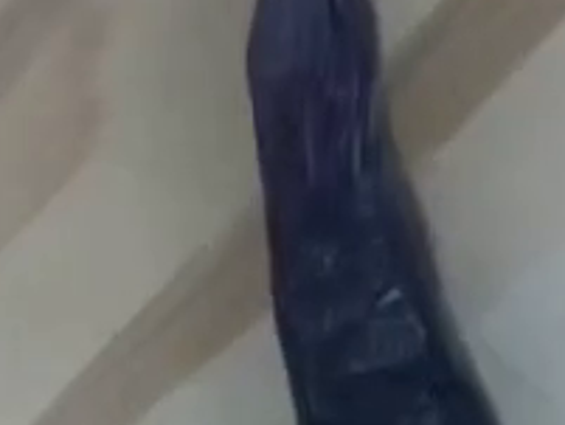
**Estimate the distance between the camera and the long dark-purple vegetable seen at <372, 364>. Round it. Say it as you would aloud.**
thirteen centimetres

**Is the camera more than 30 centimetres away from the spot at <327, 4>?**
no

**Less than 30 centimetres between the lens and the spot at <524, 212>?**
yes

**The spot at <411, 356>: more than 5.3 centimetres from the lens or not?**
yes

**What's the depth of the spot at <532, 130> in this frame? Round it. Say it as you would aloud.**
fifteen centimetres

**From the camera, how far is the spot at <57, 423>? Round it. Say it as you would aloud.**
seventeen centimetres

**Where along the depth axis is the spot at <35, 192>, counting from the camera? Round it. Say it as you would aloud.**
fifteen centimetres

